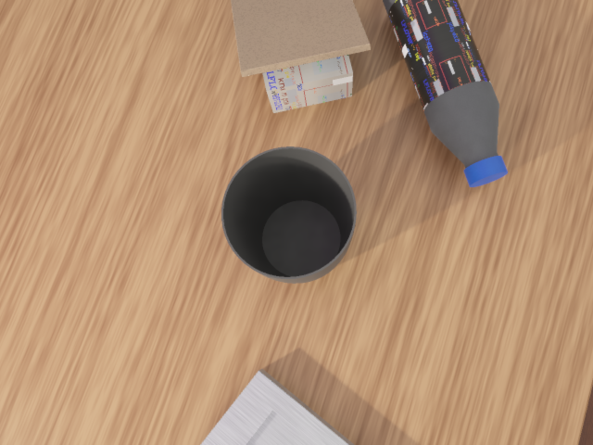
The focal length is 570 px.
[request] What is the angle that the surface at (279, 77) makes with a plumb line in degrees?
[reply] 90°.
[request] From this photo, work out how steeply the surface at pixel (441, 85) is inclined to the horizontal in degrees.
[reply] 34°.
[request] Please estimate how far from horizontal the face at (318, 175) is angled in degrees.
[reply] 86°.
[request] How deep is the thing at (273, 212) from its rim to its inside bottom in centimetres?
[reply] 10.5 centimetres.
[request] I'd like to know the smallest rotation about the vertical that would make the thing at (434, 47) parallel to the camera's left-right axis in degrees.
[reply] 73°.
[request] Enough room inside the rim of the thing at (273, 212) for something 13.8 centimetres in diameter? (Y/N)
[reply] N.
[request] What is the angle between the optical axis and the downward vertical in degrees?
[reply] 12°.
